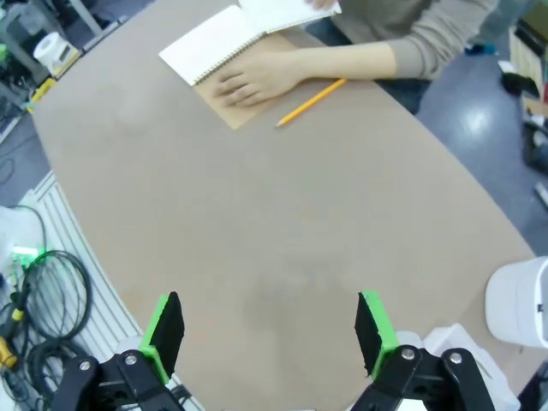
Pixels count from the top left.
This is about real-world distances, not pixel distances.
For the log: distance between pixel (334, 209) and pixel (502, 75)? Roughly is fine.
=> approx. 1.91m
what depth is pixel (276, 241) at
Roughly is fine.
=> approx. 0.48m
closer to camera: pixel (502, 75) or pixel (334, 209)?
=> pixel (334, 209)
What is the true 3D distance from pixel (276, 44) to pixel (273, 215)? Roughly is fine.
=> approx. 0.35m
